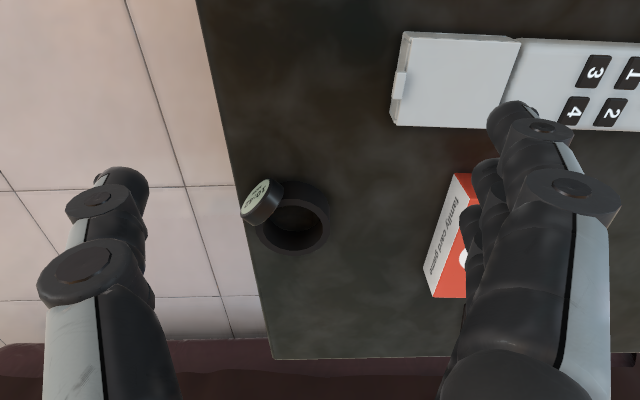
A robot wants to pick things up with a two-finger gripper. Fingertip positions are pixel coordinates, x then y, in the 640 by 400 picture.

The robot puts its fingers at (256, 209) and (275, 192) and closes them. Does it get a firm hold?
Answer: No

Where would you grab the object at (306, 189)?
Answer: [[231, 207], [341, 219]]

